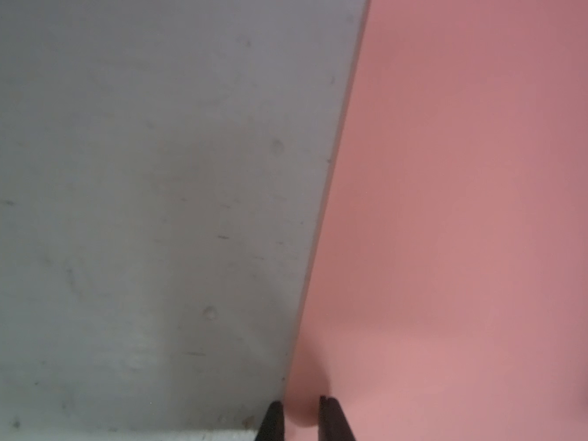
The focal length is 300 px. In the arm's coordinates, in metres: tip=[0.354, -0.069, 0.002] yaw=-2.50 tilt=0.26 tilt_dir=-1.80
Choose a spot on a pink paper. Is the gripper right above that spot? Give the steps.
Pink paper: at (517, 323)
Going straight down, the gripper lands at: (306, 412)
Offset right in the picture ≈ 0.072 m
Offset up in the picture ≈ 0.023 m
Picture right, in the arm's axes = (cos(yaw), sin(yaw)) = (cos(-2.50), sin(-2.50)) = (-0.801, -0.598)
Picture up, in the arm's axes = (-sin(yaw), cos(yaw)) = (0.598, -0.801)
Move = offset right × picture right + offset up × picture up = 0.072 × (-0.801, -0.598) + 0.023 × (0.598, -0.801) = (-0.044, -0.061) m
Target = tip + move = (0.354, -0.069) + (-0.044, -0.061) = (0.310, -0.130) m
Length of the move = √((-0.044)² + (-0.061)²) = 0.075 m
Lined up (within 0.02 m)? 0.075 ≥ 0.02, so no
